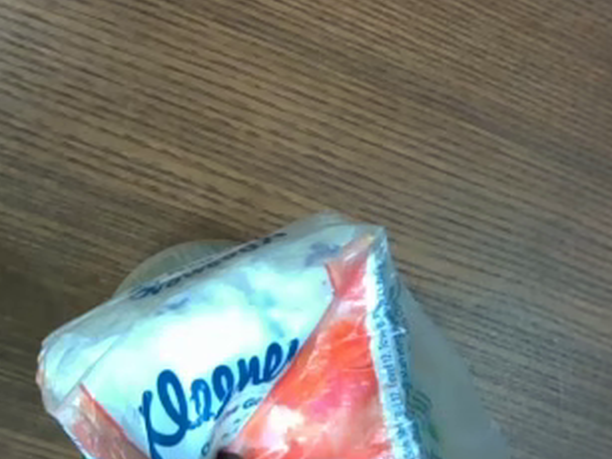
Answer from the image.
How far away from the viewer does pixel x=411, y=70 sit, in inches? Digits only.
8.0
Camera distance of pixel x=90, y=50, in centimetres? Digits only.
17.6
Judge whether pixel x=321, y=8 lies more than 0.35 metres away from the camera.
no
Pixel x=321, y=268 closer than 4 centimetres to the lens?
no
